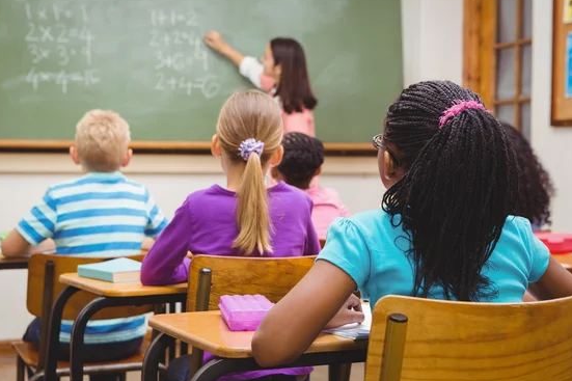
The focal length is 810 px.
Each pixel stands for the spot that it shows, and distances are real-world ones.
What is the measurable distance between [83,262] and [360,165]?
113 inches

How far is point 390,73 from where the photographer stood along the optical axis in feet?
16.6

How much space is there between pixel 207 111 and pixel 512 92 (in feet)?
5.82

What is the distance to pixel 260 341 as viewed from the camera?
3.93 ft

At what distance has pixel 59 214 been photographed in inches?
107

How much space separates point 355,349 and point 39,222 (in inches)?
67.0

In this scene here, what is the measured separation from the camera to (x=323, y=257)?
121 cm

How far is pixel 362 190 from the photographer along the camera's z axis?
503 centimetres

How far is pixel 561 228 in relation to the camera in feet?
13.4

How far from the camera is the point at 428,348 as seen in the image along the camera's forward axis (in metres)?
1.10

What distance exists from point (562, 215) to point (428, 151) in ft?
9.96

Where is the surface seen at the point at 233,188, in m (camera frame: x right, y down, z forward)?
(-0.14, -0.01, 2.18)

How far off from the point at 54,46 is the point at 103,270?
252 centimetres

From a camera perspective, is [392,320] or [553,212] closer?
[392,320]

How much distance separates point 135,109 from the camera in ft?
14.6

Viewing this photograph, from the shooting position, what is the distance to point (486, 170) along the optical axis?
4.24 feet

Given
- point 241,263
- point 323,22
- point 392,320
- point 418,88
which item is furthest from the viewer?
point 323,22

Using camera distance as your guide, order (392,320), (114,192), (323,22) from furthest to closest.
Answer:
(323,22) > (114,192) > (392,320)

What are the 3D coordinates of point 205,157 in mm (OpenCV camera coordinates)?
(-461, -189, 4591)

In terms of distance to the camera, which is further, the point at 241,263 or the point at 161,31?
the point at 161,31

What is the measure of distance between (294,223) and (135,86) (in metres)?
2.50

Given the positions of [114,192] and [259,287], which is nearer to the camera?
[259,287]

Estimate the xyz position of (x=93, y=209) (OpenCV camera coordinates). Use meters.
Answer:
(-0.65, 0.06, 2.73)
